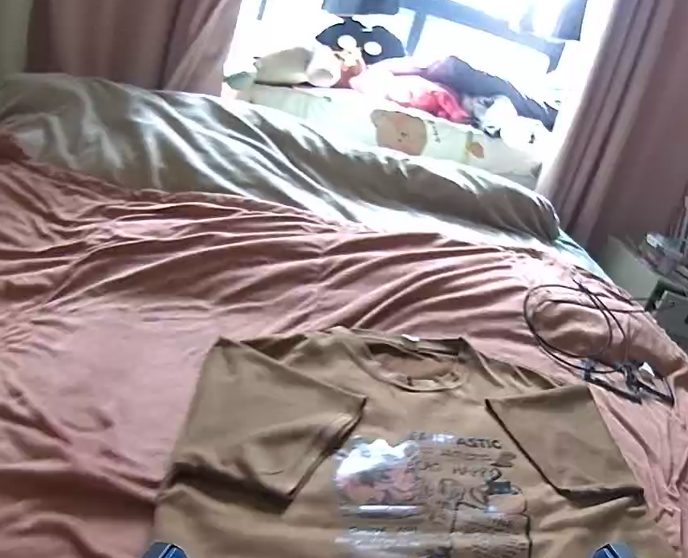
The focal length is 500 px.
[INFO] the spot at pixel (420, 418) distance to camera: 53.2 centimeters
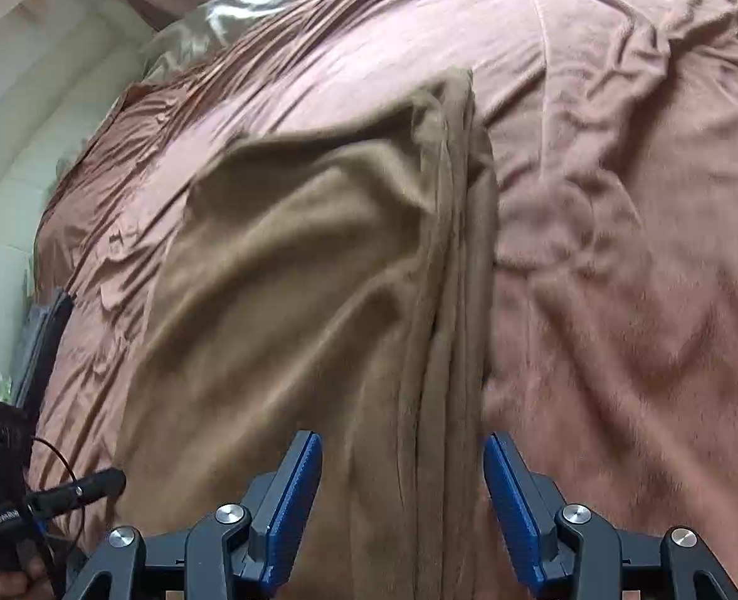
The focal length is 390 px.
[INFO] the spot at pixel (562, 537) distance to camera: 6.6 centimeters
